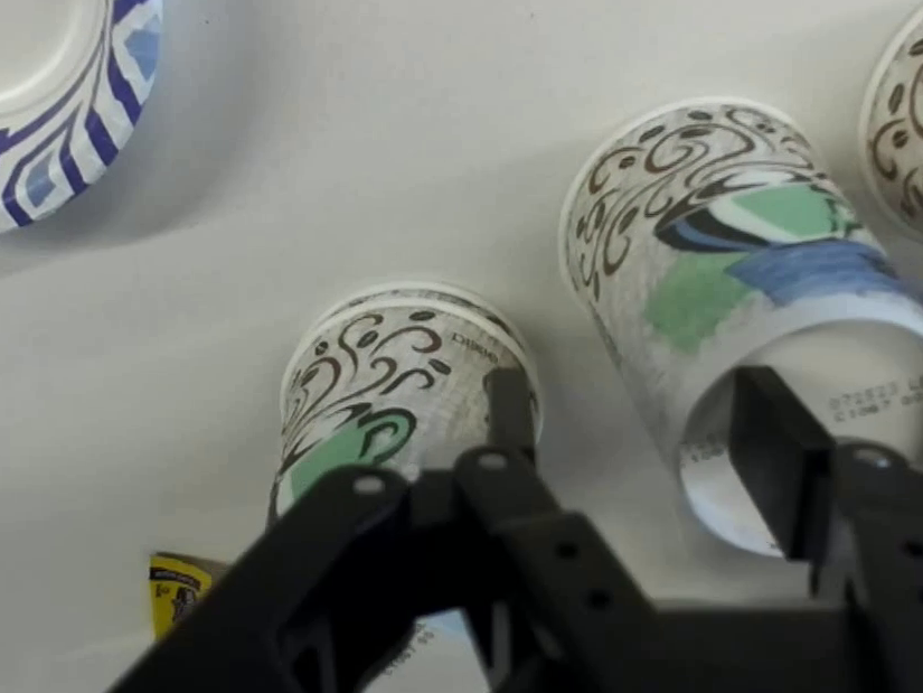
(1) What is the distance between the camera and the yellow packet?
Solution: 33.0 cm from the camera.
